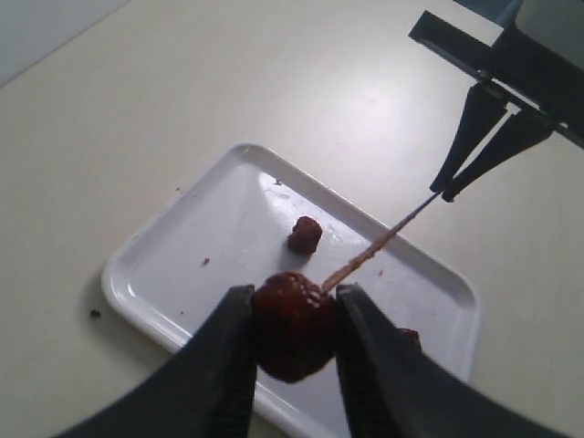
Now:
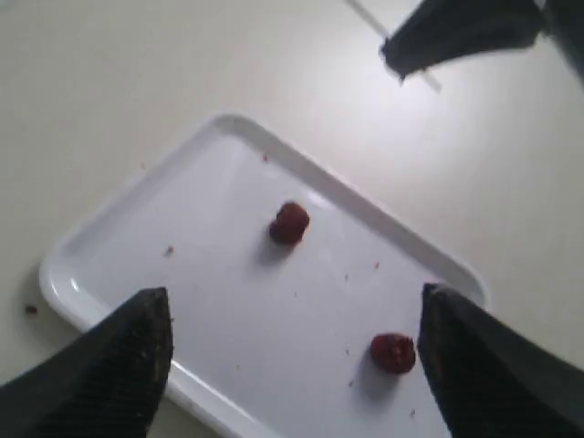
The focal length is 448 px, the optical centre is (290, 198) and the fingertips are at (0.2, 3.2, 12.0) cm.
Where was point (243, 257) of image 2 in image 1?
[267, 266]
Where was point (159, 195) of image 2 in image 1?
[193, 215]
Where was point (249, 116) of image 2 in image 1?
[263, 145]
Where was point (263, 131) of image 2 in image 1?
[275, 158]
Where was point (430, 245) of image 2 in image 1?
[424, 256]
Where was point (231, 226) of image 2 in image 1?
[255, 240]
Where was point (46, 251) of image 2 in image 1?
[106, 261]
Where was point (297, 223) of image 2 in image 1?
[311, 235]
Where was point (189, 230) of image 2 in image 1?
[220, 244]
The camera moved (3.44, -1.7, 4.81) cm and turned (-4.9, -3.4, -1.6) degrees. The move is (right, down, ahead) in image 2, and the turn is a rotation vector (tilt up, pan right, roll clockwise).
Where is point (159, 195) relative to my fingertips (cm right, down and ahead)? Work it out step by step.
Same point in image 1: (193, 215)
Lens distortion: small
Corrected for the turn = (193, 215) rotated by (4.9, 3.4, 1.6) degrees = (221, 174)
Disparity in x = 221 − 159 = 62 px
Pixels from centre = 221 − 290 = -69 px
Depth = (focal length × move right − pixels from centre × move ahead) / disparity = (448 × 3.44 − (-69) × 4.81) / 62 = (1541.12 − (-331.89)) / 62 = 1873.01 / 62 = 30.2 cm
Right of the camera = (x − centre x) × depth / focal length = (159 − 290) × 30.2 / 448 = -8.8 cm
Down from the camera = (y − centre y) × depth / focal length = (195 − 198) × 30.2 / 448 = -0.2 cm
From the fingertips = (right, down, depth) − fingertips = (-8.8, -0.2, 30.2) − (0.2, 3.2, 12.0) = (-9.0, -3.4, 18.2) cm
Would closing now pinch that exact spot? no
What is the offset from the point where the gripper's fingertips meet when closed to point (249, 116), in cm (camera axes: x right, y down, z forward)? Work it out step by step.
Same point in image 1: (263, 145)
Lens distortion: small
Corrected for the turn = (263, 145) rotated by (4.9, 3.4, 1.6) degrees = (291, 105)
Disparity in x = 291 − 249 = 42 px
Pixels from centre = 291 − 290 = 1 px
Depth = (focal length × move right − pixels from centre × move ahead) / disparity = (448 × 3.44 − 1 × 4.81) / 42 = (1541.12 − 4.81) / 42 = 1536.31 / 42 = 36.6 cm
Right of the camera = (x − centre x) × depth / focal length = (249 − 290) × 36.6 / 448 = -3.3 cm
Down from the camera = (y − centre y) × depth / focal length = (116 − 198) × 36.6 / 448 = -6.7 cm
From the fingertips = (right, down, depth) − fingertips = (-3.3, -6.7, 36.6) − (0.2, 3.2, 12.0) = (-3.5, -9.9, 24.6) cm
Would closing now pinch that exact spot? no
